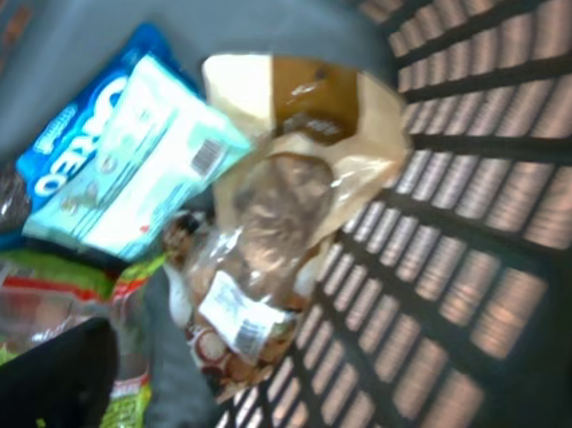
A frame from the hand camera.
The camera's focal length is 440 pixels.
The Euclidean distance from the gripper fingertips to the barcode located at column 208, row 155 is 215 millimetres.
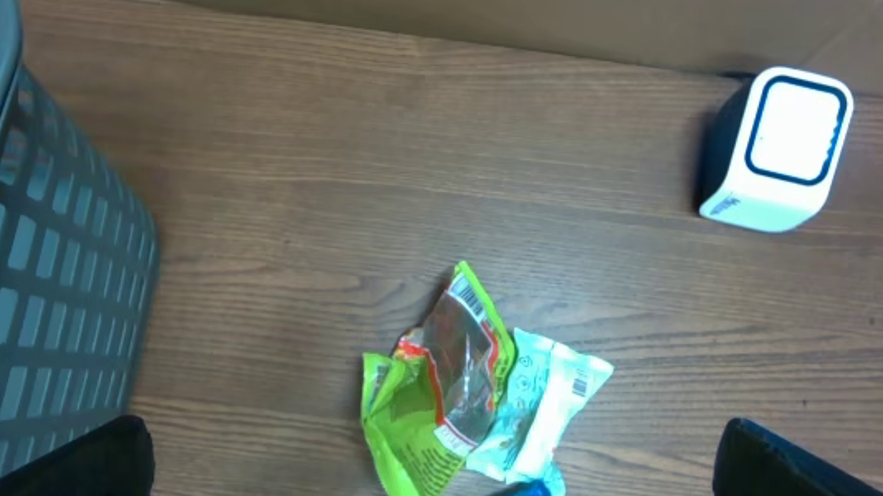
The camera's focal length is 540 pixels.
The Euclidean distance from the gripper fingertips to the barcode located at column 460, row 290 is 337 millimetres.
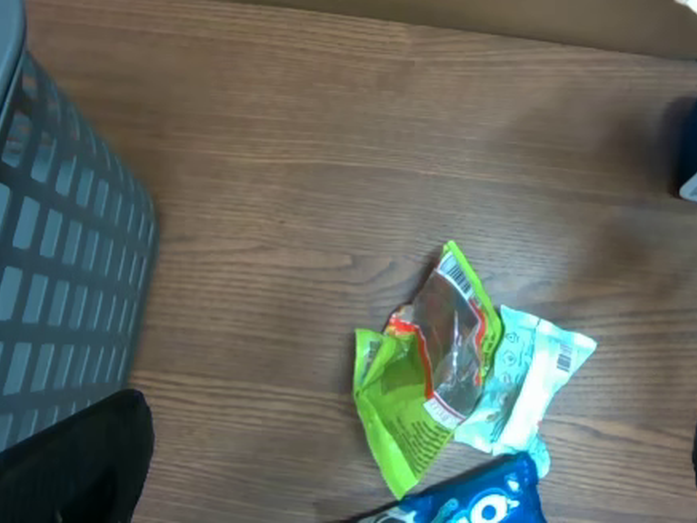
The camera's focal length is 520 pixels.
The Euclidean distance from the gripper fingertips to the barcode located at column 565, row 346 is 372 millimetres.
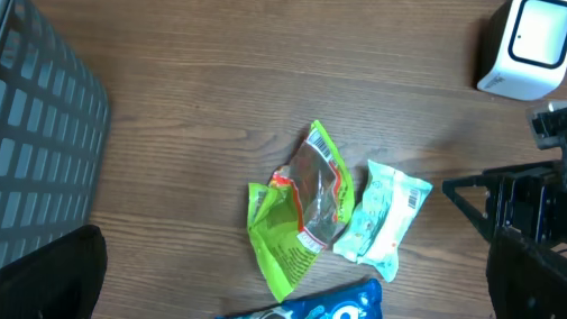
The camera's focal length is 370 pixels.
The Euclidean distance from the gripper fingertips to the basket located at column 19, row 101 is 270 millimetres.
